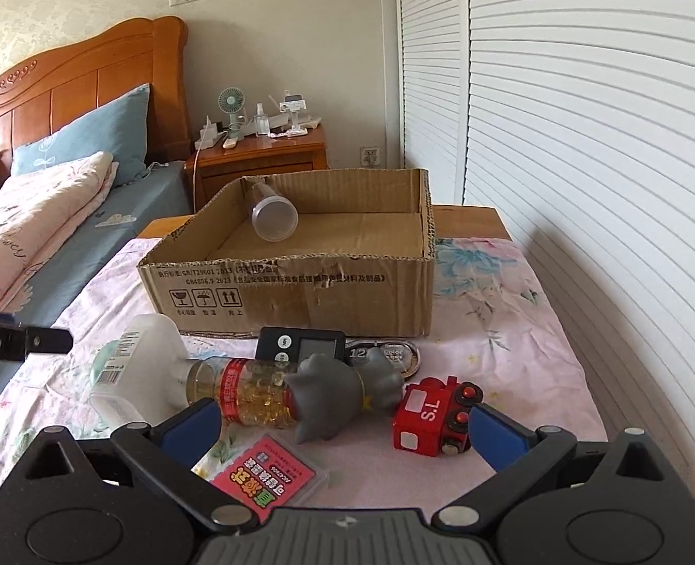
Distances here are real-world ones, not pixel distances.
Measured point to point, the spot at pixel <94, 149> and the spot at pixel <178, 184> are 35.1 centimeters apart.
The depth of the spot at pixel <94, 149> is 105.2 centimeters.
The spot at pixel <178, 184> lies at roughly 115.0 centimeters from the camera.
